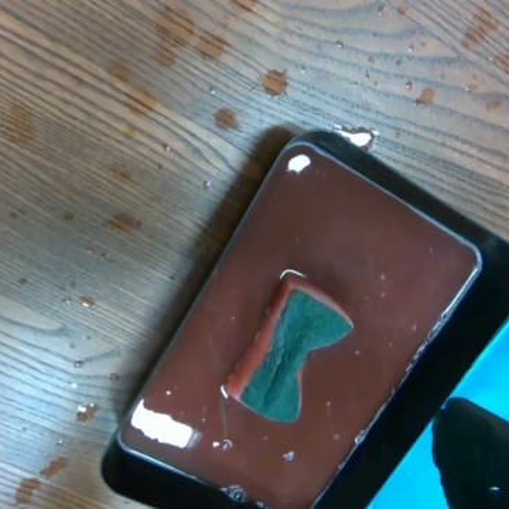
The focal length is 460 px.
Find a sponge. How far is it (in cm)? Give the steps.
Pixel: (307, 323)
Opposite edges: (253, 410), (323, 293)
Size in the image = √((323 − 253)² + (410 − 293)²) = 136 px
Actual size ≈ 9.9 cm
Distance = focal length × actual size ÷ size in the image = 460 × 9.9 ÷ 136 = 33.5 cm
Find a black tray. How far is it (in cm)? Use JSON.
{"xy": [142, 480], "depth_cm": 32.9}
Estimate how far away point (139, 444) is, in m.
0.337
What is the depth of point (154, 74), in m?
0.280
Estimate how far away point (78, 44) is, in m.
0.272
